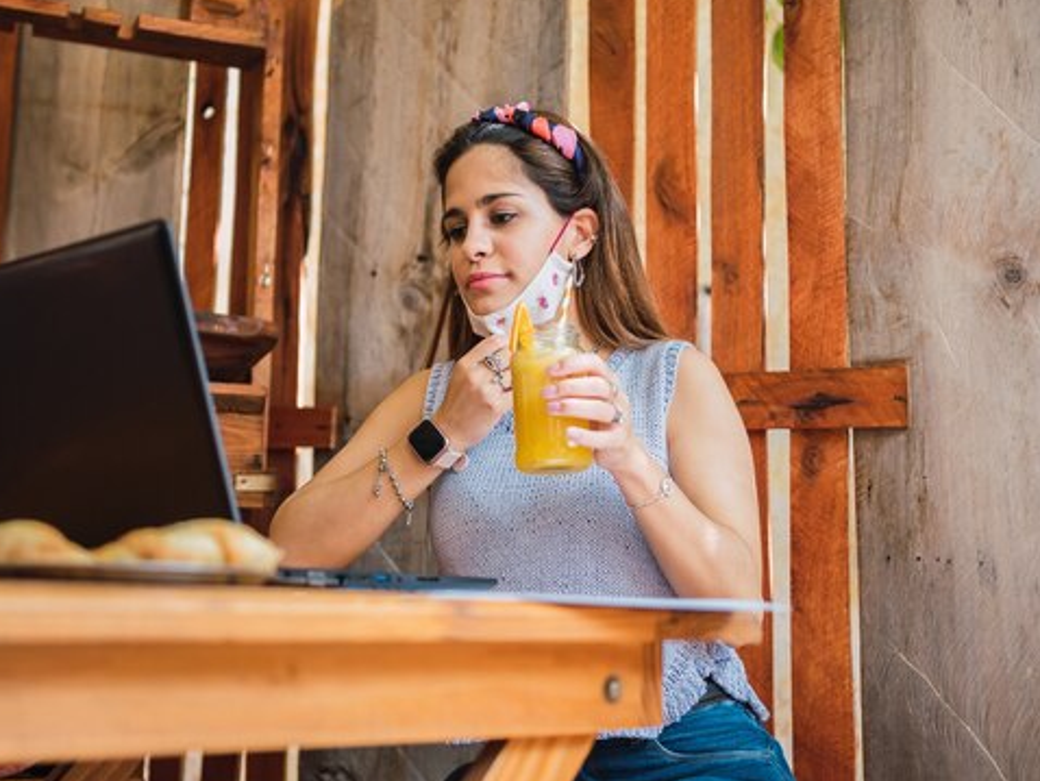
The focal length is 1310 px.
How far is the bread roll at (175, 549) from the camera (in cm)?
93.0
